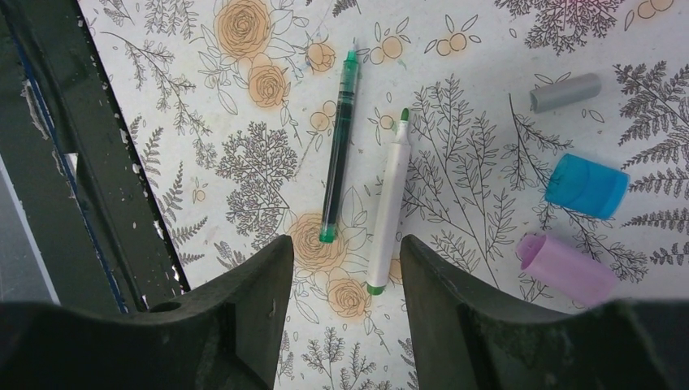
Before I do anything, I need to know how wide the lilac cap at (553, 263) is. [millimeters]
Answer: roughly 21 millimetres
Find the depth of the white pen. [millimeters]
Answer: The white pen sits about 200 millimetres away.
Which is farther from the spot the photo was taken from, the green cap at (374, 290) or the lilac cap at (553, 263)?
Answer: The green cap is more distant.
